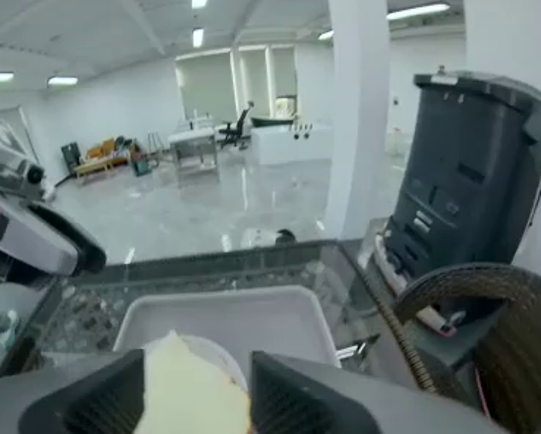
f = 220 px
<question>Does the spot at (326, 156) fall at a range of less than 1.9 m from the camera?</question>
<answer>no</answer>
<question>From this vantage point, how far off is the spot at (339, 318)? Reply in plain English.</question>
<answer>The depth is 0.25 m.</answer>
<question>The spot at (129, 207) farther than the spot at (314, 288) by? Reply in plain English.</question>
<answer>Estimated 1.80 m.</answer>
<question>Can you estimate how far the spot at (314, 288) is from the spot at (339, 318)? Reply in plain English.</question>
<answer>Roughly 0.05 m in a straight line.</answer>
